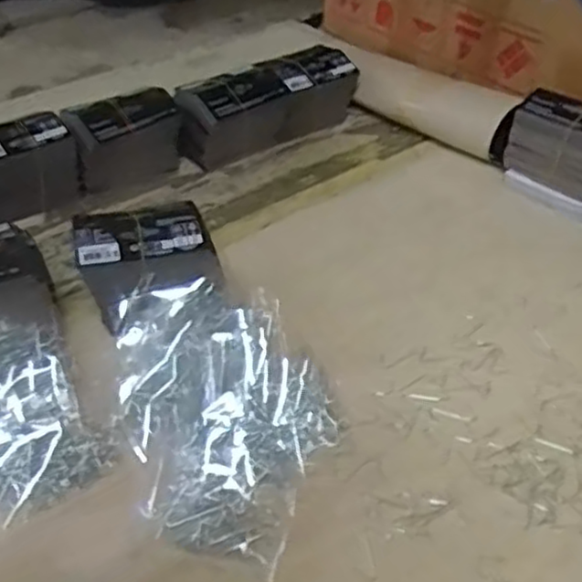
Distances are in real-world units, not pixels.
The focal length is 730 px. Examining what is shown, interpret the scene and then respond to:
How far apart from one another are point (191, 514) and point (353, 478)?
0.349 ft

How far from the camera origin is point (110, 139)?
0.690 meters

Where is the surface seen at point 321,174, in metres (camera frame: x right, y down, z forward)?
(0.031, -0.122, 0.760)

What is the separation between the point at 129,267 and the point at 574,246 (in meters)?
0.410

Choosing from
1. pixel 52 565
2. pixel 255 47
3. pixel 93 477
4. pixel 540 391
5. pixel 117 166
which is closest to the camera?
pixel 52 565

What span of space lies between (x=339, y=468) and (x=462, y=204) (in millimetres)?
337

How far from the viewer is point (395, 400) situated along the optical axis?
531 mm

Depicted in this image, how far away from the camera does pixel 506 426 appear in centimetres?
51.9

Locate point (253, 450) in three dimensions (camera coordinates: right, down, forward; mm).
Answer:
(-24, 103, 476)

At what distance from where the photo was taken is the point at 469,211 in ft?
2.332

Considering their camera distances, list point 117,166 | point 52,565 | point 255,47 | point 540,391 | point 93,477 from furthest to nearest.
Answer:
point 255,47 → point 117,166 → point 540,391 → point 93,477 → point 52,565

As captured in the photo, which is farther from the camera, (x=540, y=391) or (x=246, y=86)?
(x=246, y=86)

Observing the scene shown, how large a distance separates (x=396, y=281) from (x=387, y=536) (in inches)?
9.37

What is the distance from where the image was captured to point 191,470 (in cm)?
46.2

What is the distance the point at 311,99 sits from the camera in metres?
0.794

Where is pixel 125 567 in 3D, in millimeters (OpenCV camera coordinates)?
(-96, 160, 426)

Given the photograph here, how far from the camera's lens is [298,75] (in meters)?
0.780

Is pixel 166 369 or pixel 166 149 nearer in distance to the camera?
pixel 166 369

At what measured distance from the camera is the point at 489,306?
615 mm

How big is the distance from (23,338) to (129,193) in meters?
0.248

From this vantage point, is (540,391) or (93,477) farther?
(540,391)

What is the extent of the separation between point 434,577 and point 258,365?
0.569ft

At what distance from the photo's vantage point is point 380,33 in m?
0.998
